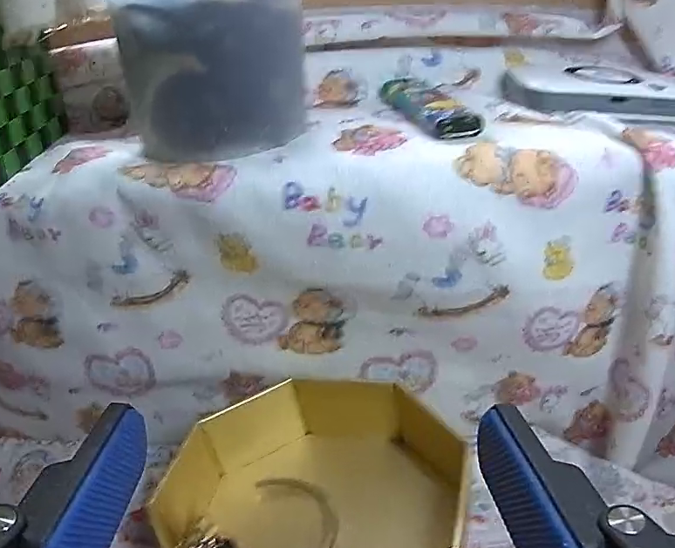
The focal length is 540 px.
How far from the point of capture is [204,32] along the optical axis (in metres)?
0.18

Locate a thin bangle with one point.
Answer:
[305,518]

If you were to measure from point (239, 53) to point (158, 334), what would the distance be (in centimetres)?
12.6

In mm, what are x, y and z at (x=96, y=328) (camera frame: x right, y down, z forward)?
(-110, 25, 227)

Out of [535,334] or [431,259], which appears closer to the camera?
[431,259]

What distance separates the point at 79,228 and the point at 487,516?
21.5 cm

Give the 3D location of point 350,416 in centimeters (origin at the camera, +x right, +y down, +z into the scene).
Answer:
(0.6, 6.8, 24.9)

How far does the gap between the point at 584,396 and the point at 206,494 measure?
0.641 feet

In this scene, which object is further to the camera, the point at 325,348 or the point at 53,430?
the point at 53,430

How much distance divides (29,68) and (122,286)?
0.449ft

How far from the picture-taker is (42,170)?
8.75 inches

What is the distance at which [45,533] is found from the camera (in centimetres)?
6.5

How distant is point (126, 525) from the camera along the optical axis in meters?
0.22

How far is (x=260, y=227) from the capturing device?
7.83 inches

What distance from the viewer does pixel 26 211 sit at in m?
0.20

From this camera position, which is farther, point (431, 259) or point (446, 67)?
point (446, 67)

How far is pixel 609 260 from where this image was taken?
0.21 meters

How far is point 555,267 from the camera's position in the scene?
0.21 metres
